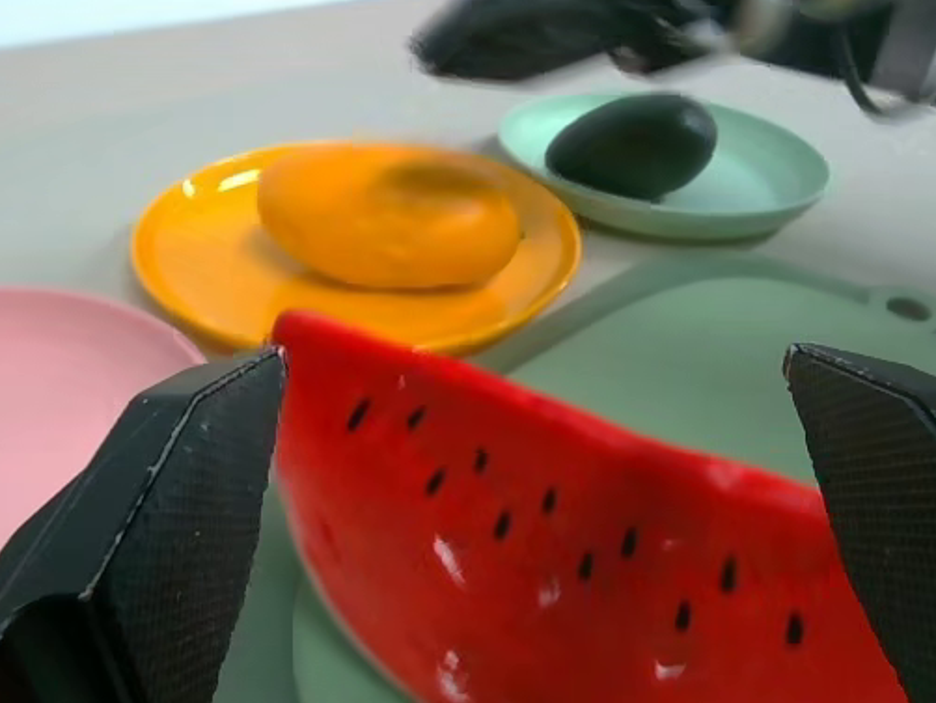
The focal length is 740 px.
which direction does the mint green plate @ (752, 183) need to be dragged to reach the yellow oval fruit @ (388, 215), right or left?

left

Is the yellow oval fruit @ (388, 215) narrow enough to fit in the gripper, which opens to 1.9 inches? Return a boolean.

False

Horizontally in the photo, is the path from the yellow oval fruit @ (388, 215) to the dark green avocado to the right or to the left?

right

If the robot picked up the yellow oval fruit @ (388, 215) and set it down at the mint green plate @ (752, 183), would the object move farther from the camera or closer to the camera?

farther

